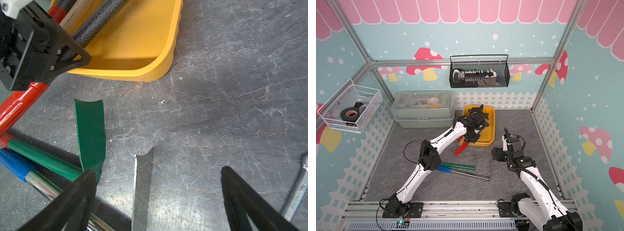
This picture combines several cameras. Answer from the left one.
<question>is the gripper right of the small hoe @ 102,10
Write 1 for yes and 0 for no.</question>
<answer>1</answer>
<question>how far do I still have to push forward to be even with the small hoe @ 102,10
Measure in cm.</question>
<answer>Approx. 17.9 centimeters.</answer>
